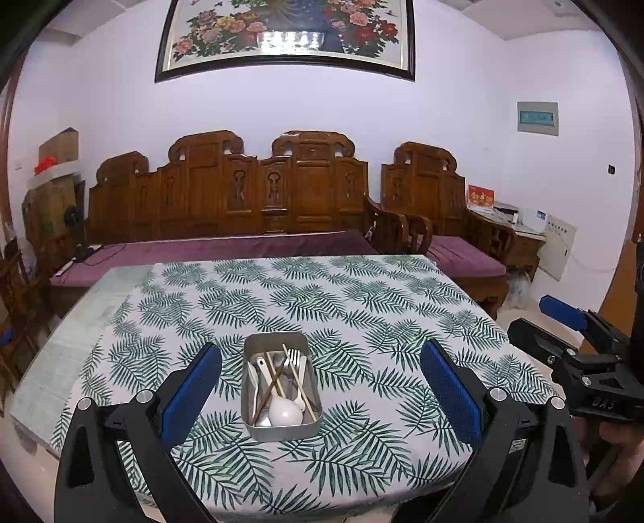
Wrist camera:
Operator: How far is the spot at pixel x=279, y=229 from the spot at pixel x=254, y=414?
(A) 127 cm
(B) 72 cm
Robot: A
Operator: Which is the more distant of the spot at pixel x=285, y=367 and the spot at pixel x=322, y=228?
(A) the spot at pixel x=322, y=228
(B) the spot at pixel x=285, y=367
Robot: A
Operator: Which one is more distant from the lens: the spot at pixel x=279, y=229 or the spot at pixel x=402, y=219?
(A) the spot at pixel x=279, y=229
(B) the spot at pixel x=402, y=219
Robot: A
